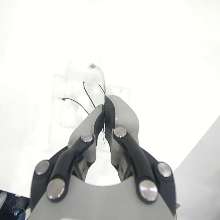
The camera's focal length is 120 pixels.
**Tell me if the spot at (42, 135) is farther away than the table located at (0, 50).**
Yep

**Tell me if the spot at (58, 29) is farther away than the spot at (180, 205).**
Nope

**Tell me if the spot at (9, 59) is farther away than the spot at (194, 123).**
Nope

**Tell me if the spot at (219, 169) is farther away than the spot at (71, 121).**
Yep

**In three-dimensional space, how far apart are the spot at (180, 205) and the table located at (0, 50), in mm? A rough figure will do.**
Around 1801 millimetres

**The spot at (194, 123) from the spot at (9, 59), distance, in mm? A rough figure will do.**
Around 307 millimetres

